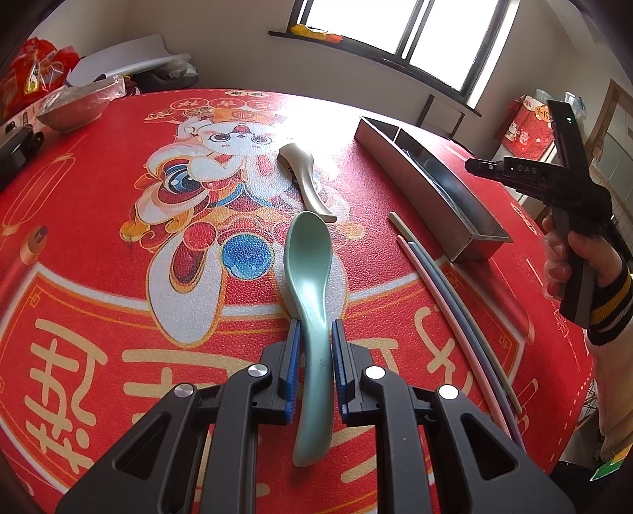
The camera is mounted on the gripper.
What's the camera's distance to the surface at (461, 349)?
Around 5.9 in.

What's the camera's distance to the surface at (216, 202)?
Around 7.1 in.

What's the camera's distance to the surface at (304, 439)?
Around 3.2 in.

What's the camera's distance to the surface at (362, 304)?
Around 6.1 in.

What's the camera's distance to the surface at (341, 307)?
Around 5.9 in.

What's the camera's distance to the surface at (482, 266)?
Around 8.9 in.

